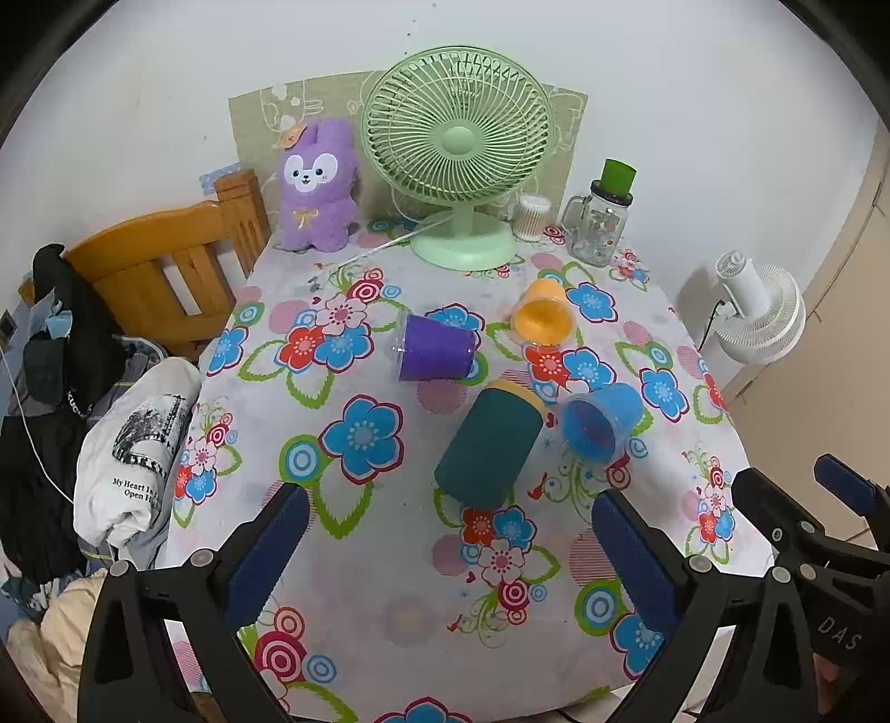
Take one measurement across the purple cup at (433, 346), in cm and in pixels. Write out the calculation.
True span ~ 6.1 cm
Endpoints: (427, 379), (438, 321)
Apparent span = sqrt((438 - 427)**2 + (379 - 321)**2) = 59 px
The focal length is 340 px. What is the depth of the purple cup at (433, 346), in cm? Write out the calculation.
Depth = focal length * true span / apparent span = 340 * 6.1 / 59 = 35.2 cm
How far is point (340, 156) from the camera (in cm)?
41.5
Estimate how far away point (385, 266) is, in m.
0.493
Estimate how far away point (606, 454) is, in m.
0.306
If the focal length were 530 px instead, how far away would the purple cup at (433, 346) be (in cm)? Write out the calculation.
Depth = focal length * true span / apparent span = 530 * 6.1 / 59 = 54.8 cm
